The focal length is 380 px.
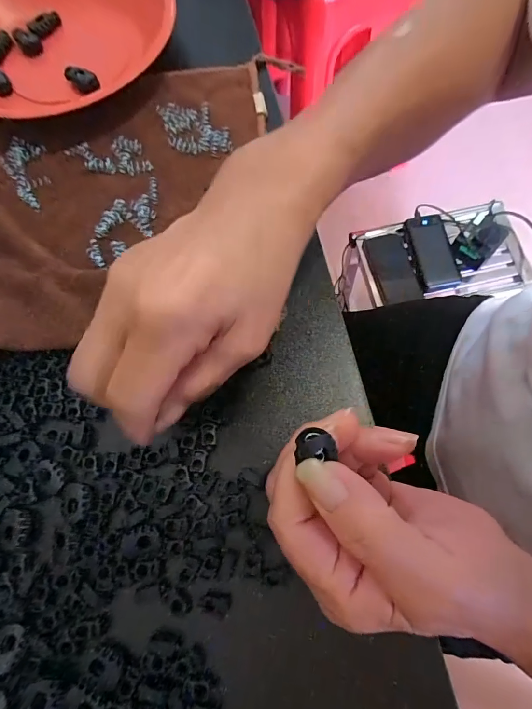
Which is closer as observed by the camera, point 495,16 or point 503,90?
point 495,16

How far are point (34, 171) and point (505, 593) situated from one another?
384 mm

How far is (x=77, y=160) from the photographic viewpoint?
30.3cm

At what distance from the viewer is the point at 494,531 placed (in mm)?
167

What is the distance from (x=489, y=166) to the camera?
3.354 feet

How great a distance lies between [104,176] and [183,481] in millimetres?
231

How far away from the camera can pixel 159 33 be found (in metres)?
0.33

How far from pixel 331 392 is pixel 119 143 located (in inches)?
9.66

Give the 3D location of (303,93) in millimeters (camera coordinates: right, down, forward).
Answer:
(97, -644, 1006)

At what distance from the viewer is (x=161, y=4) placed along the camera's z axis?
33.1 centimetres

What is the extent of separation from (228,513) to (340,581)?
87mm

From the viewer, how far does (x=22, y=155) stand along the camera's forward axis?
308 mm

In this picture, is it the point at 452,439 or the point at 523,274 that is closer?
the point at 452,439

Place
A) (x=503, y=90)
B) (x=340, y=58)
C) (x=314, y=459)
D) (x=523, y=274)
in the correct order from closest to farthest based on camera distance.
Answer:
1. (x=314, y=459)
2. (x=503, y=90)
3. (x=523, y=274)
4. (x=340, y=58)

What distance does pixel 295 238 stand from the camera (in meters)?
0.18

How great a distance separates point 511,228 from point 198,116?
68.4 centimetres

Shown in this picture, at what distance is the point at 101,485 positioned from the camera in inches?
8.54

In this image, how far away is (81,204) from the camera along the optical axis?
291mm

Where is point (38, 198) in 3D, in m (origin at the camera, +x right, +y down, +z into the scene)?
(-0.166, -0.112, 0.296)

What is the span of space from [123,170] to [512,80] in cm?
27.6

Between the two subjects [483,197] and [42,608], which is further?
[483,197]

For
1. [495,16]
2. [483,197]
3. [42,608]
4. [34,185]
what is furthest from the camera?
[483,197]

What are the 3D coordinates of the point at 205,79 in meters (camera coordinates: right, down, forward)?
(-0.048, -0.220, 0.330)
